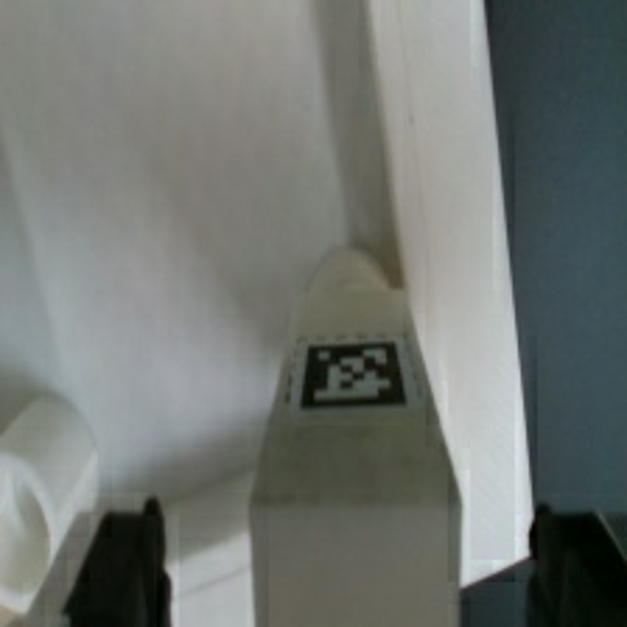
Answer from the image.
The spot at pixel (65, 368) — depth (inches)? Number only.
6.3

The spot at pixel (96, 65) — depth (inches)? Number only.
5.6

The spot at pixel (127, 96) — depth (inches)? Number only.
5.7

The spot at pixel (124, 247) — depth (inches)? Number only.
6.0

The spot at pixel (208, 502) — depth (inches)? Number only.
6.4

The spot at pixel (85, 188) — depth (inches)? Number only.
5.9

